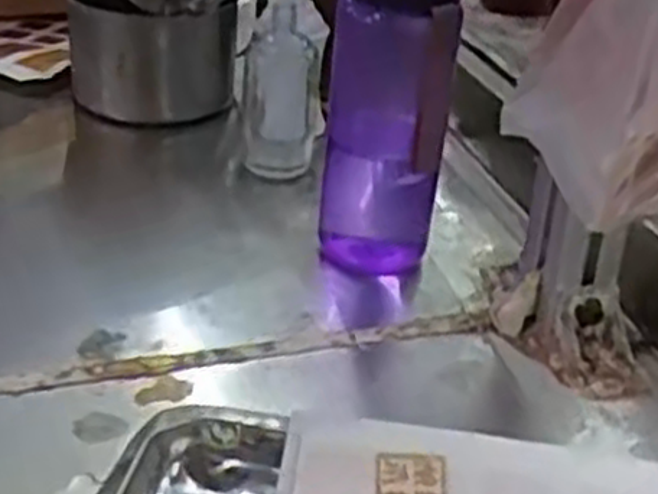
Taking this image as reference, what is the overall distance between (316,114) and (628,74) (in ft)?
1.187

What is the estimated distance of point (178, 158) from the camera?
834mm

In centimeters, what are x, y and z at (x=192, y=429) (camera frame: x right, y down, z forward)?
(-6.5, 8.7, 49.8)

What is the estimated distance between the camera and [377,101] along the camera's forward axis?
0.630 metres

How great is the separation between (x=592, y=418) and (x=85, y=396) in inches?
10.50

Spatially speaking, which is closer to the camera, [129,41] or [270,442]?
[270,442]

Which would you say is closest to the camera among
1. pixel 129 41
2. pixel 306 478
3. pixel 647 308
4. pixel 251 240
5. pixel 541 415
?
pixel 306 478

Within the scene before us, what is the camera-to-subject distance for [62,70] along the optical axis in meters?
0.851

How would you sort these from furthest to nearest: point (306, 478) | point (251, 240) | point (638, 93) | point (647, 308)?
1. point (251, 240)
2. point (647, 308)
3. point (306, 478)
4. point (638, 93)

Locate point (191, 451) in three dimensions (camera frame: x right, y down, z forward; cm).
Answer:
(-6.5, 9.6, 49.1)

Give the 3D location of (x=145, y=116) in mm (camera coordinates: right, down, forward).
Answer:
(-143, -101, 805)

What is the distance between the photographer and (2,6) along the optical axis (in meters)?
0.931

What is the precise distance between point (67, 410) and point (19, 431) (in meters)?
0.025

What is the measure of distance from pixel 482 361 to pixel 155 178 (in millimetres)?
368

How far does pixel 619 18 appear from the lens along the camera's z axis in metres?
0.401

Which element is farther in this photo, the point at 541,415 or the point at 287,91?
the point at 287,91

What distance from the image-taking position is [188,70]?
0.773m

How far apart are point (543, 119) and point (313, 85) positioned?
1.038 ft

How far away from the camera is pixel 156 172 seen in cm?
85.2

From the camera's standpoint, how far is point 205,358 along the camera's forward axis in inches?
22.48

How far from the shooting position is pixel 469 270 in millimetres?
666

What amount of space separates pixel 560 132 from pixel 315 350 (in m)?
0.210

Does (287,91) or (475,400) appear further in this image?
(287,91)
